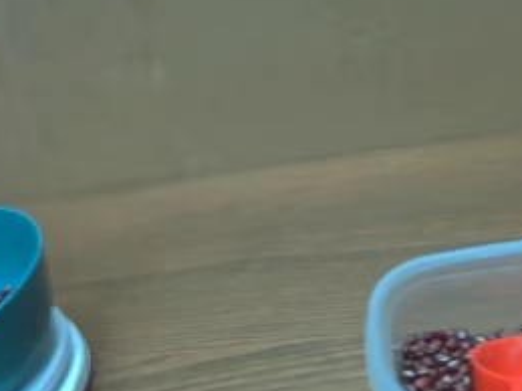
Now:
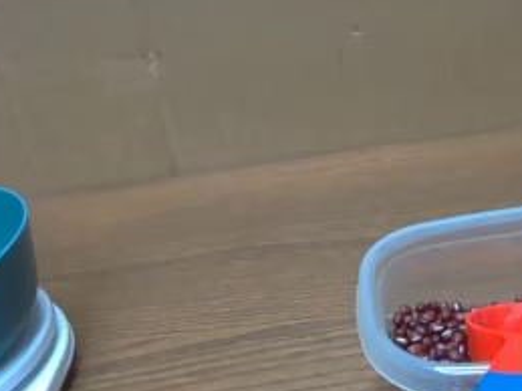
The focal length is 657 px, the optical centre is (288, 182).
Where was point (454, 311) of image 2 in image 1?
[460, 339]
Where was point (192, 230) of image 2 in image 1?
[200, 238]
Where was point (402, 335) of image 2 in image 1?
[409, 367]
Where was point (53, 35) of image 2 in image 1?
[59, 39]
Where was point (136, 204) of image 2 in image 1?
[144, 208]
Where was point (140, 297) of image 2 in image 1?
[151, 310]
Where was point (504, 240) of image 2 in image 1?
[510, 273]
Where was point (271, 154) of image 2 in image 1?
[277, 156]
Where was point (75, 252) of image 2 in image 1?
[85, 260]
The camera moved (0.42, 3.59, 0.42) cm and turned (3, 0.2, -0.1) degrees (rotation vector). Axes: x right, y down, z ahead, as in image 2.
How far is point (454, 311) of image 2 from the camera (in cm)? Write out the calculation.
Match in image 1: (460, 339)
Lens distortion: small
With the camera's turn undone = (460, 339) rotated by (-3, -0.2, 0.1) degrees = (460, 376)
Parallax in y = 376 - 311 = 65 px
Pixels from centre = 376 - 182 = 194 px
Depth = (focal length × move down - pixels from centre × move ahead) / parallax = (657 × 3.59 - 194 × 0.42) / 65 = (2358.63 - 81.48) / 65 = 2277.15 / 65 = 35.0 cm
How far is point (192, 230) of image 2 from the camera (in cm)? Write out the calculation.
Match in image 1: (200, 238)
Lens distortion: small
With the camera's turn undone = (200, 238) rotated by (-3, -0.2, 0.1) degrees = (197, 273)
Parallax in y = 273 - 230 = 43 px
Pixels from centre = 273 - 182 = 91 px
Depth = (focal length × move down - pixels from centre × move ahead) / parallax = (657 × 3.59 - 91 × 0.42) / 43 = (2358.63 - 38.22) / 43 = 2320.41 / 43 = 54.0 cm
